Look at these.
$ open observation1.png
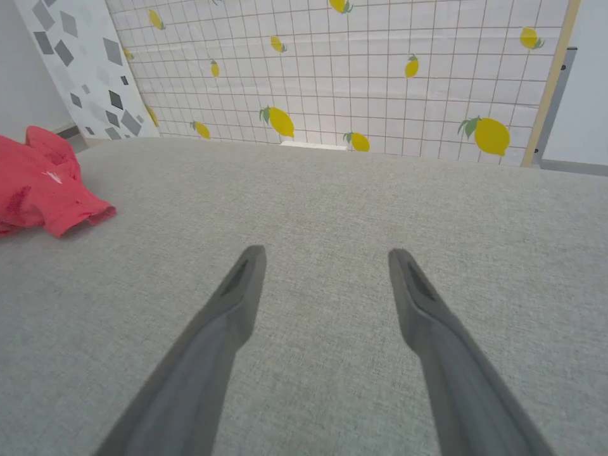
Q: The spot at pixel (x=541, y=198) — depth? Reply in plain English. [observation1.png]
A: The spot at pixel (x=541, y=198) sits 26 centimeters from the camera.
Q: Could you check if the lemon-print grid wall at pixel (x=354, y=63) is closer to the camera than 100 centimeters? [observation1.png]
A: Yes
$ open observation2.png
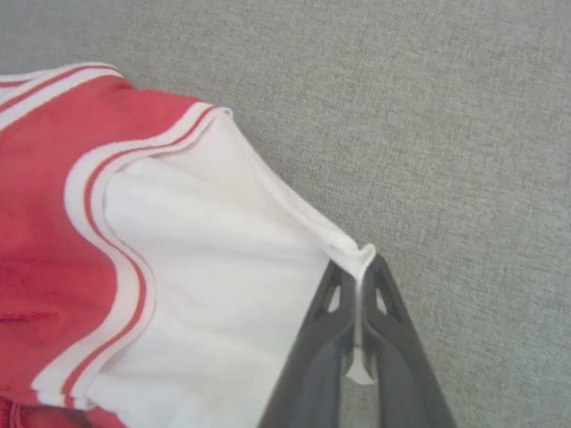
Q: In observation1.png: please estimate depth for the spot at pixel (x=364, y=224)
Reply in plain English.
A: The camera sees the spot at pixel (x=364, y=224) at a depth of 25 centimeters.
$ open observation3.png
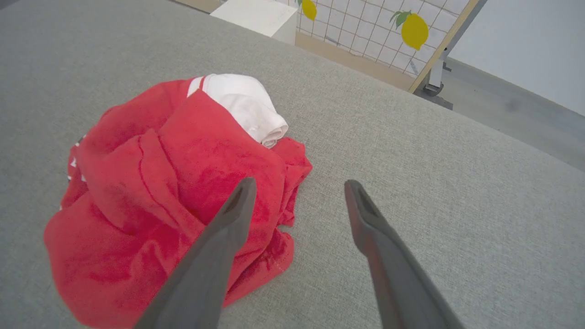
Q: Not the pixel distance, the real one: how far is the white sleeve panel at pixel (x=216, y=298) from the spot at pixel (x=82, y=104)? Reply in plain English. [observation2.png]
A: The estimated distance from the spot at pixel (x=82, y=104) to the white sleeve panel at pixel (x=216, y=298) is 11 centimeters.
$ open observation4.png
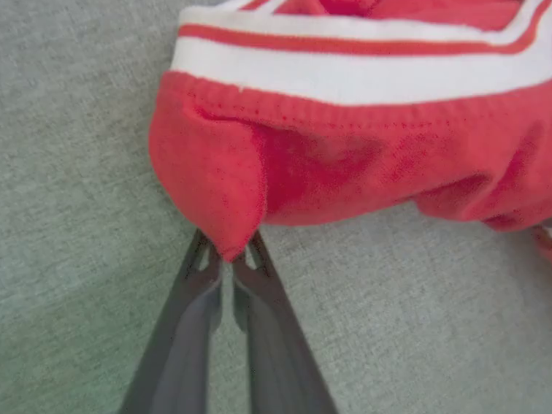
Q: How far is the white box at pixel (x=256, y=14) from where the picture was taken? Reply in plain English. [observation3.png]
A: The depth of the white box at pixel (x=256, y=14) is 72 centimeters.
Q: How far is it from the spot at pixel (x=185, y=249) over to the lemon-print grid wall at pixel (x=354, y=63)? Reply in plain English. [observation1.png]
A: The 3D distance between the spot at pixel (x=185, y=249) and the lemon-print grid wall at pixel (x=354, y=63) comes to 71 centimeters.
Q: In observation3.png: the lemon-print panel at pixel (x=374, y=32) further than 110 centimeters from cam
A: No
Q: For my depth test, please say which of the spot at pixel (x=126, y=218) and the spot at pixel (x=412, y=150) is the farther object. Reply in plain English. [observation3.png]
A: From the camera's viewpoint, the farther of the spot at pixel (x=126, y=218) and the spot at pixel (x=412, y=150) is the spot at pixel (x=412, y=150).
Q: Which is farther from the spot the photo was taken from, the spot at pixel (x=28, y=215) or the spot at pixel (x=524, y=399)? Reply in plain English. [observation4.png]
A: Given the spot at pixel (x=28, y=215) and the spot at pixel (x=524, y=399), the farther one from the lens is the spot at pixel (x=524, y=399).
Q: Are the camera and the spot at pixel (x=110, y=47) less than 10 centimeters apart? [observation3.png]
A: No
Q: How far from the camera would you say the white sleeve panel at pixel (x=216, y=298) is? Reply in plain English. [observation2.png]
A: The camera sees the white sleeve panel at pixel (x=216, y=298) at a depth of 15 centimeters.
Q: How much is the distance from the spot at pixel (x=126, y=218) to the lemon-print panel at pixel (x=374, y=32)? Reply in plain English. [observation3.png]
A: The direct distance between the spot at pixel (x=126, y=218) and the lemon-print panel at pixel (x=374, y=32) works out to 80 centimeters.
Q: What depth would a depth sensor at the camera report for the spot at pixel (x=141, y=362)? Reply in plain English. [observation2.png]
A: In camera coordinates, the spot at pixel (x=141, y=362) has a depth of 16 centimeters.
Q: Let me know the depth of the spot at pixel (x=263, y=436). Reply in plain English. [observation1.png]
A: The image puts the spot at pixel (x=263, y=436) at a depth of 14 centimeters.
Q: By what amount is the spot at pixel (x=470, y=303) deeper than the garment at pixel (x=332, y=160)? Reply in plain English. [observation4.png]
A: The camera's distance to the spot at pixel (x=470, y=303) is greater than its distance to the garment at pixel (x=332, y=160) by 5 centimeters.
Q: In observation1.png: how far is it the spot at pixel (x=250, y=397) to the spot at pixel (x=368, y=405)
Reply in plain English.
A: The spot at pixel (x=250, y=397) and the spot at pixel (x=368, y=405) sit about 6 centimeters from each other.
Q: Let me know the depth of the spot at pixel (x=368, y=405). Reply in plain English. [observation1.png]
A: The estimated depth of the spot at pixel (x=368, y=405) from the camera is 14 centimeters.
